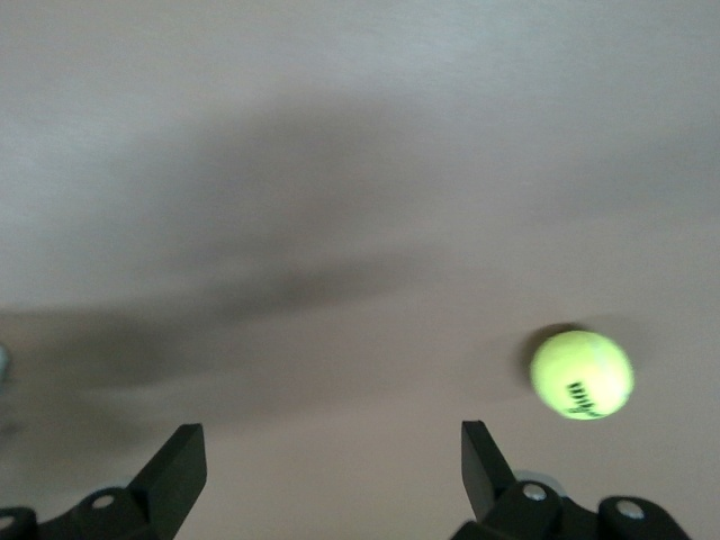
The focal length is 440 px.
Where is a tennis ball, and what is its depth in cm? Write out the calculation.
Location: (581, 370)
Edge pixels: (530, 374), (632, 374)
Apparent size = 632 - 530 = 102 px
Physical size ~ 7.3 cm
Depth = focal length * physical size / apparent size = 440 * 7.3 / 102 = 31.5 cm
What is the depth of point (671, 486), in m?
0.419
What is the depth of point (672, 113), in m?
0.291
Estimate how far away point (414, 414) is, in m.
0.397
